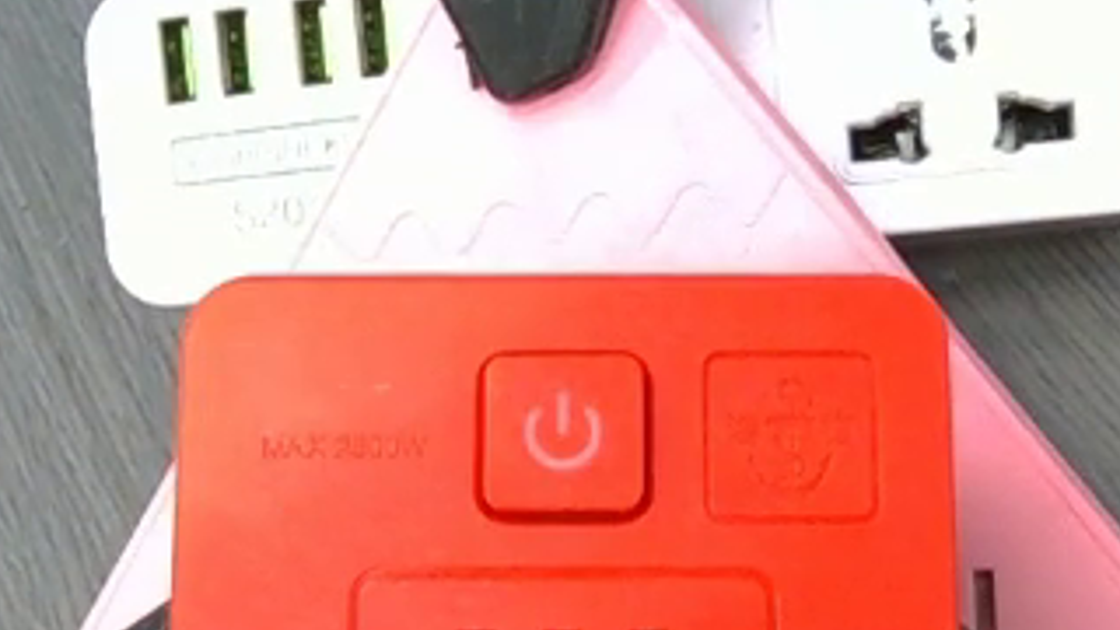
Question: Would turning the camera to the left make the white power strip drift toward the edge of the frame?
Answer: yes

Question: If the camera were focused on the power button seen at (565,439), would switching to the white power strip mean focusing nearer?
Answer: no

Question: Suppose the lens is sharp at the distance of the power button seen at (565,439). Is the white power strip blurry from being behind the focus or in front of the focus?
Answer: behind the focus

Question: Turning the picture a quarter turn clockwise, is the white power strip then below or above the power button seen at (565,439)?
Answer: below

